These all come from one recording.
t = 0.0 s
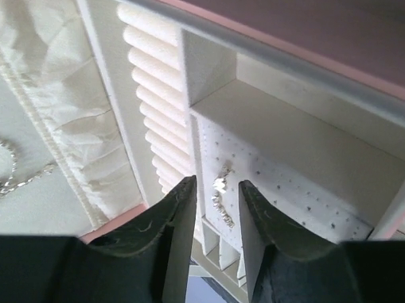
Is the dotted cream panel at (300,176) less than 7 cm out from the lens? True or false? false
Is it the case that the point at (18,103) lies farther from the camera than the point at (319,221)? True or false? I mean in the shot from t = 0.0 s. true
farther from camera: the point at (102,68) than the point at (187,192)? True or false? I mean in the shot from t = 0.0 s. true
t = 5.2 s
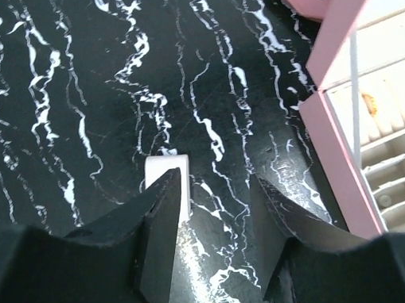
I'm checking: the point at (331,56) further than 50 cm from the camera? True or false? false
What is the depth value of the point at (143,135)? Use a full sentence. The distance between the camera and the point at (143,135) comes out to 36.8 cm.
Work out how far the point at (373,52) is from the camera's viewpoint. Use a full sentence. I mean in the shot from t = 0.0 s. The scene depth at the point at (373,52) is 8.6 cm.
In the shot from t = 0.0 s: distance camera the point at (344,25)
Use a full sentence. The z-distance from the camera to the point at (344,25) is 9.8 cm.
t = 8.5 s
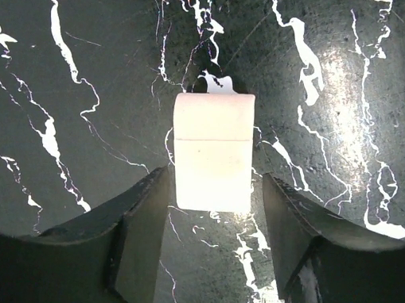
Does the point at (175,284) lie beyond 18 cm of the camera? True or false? true
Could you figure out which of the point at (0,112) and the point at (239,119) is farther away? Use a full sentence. Between the point at (0,112) and the point at (239,119), the more distant from the lens is the point at (0,112).
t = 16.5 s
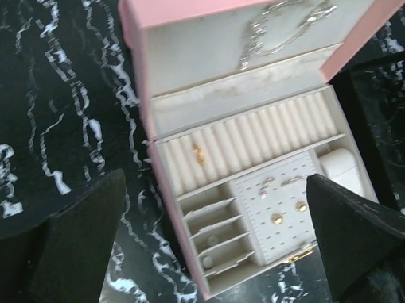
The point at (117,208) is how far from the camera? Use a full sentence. Relative to the camera, the point at (117,208) sits at a depth of 13.9 cm.
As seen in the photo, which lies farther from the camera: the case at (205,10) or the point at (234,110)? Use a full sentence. Between the case at (205,10) and the point at (234,110), the greater distance from the camera belongs to the point at (234,110).
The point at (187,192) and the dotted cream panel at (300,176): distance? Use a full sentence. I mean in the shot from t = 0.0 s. The distance from the point at (187,192) to the dotted cream panel at (300,176) is 4.7 cm.
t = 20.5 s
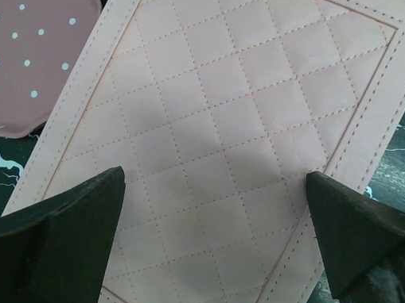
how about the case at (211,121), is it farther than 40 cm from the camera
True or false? false
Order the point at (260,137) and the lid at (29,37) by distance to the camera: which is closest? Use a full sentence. Between the point at (260,137) and the lid at (29,37), the one closer to the camera is the point at (260,137).
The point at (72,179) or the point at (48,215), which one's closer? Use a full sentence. Of the point at (48,215) and the point at (72,179), the shallower in depth is the point at (48,215).
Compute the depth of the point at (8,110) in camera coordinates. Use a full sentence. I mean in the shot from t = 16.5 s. The range from the camera to the point at (8,110) is 37.0 cm.
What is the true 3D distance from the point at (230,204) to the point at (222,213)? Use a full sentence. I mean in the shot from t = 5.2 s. From the point at (230,204) to the point at (222,213) it is 1.4 cm.
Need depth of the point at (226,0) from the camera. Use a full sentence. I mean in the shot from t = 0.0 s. Looking through the camera, the point at (226,0) is about 11.4 cm away.
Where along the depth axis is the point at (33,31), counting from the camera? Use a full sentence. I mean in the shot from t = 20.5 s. In camera coordinates, the point at (33,31) has a depth of 30.5 cm.
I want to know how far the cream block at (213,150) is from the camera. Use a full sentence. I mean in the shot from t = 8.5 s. Along the camera's viewing axis, the cream block at (213,150) is 16.9 cm out.
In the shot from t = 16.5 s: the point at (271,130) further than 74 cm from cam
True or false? false
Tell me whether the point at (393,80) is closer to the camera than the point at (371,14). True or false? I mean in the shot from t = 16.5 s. false
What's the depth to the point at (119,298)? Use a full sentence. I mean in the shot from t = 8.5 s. The camera is separated from the point at (119,298) by 8.3 cm.
